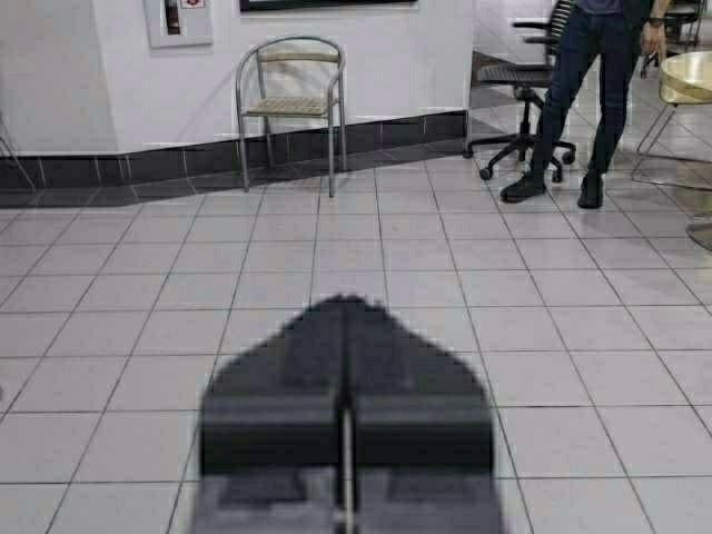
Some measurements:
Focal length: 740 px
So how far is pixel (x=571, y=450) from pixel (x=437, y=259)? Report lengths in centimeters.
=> 105.5 centimeters.
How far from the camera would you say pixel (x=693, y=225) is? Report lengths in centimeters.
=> 292.7 centimeters.
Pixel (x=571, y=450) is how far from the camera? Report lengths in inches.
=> 71.4 inches.
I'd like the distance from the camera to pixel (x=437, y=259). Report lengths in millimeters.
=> 2710 millimeters.
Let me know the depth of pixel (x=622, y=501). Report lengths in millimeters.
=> 1662 millimeters.
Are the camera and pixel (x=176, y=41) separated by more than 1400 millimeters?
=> Yes.
